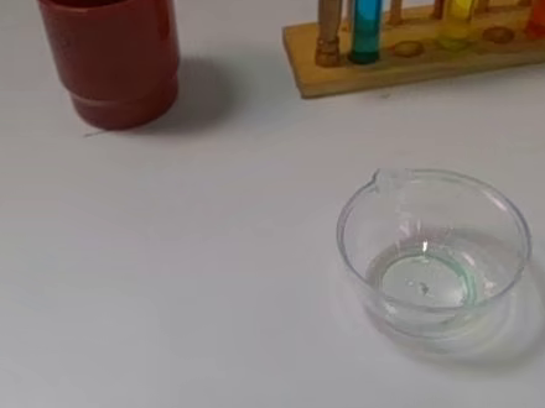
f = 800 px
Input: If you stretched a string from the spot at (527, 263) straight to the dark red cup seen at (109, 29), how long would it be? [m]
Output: 0.253 metres.
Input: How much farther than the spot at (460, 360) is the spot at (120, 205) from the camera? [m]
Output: 0.078 metres.
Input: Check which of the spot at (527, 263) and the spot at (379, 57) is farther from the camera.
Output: The spot at (379, 57).
